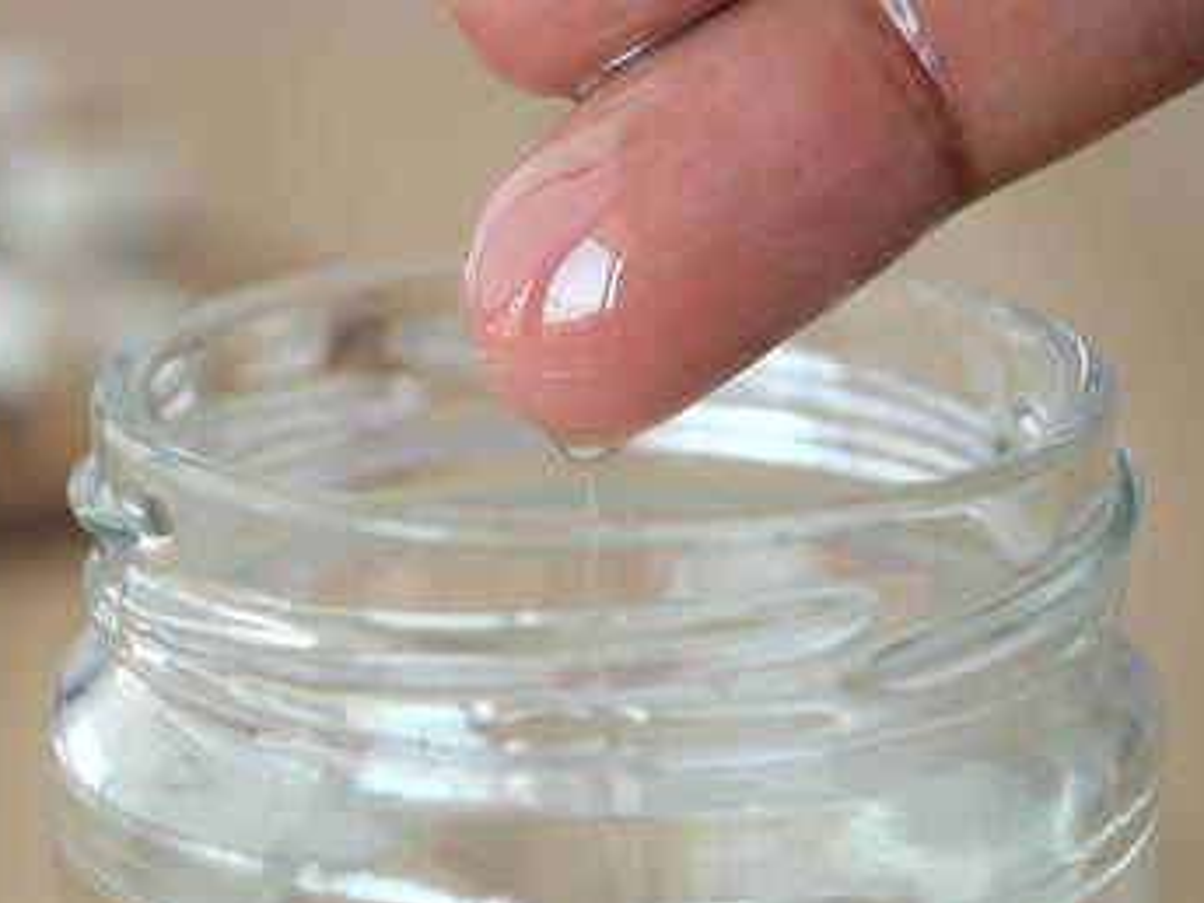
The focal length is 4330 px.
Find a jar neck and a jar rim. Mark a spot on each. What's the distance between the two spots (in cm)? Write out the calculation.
Jar neck: at (617, 572), depth ≈ 24.2 cm
Jar rim: at (530, 526), depth ≈ 23.1 cm
Offset across the image ≈ 0.6 cm
Depth offset = 24.2 − 23.1 = 1.1 cm
Total distance = √(offset across the image² + depth offset²) = √(0.6² + 1.1²) = 1.3 cm
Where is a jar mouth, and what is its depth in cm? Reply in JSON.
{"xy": [978, 418], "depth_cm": 27.3}
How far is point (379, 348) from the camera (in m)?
0.289
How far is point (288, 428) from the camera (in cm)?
28.9
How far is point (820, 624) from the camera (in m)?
0.236
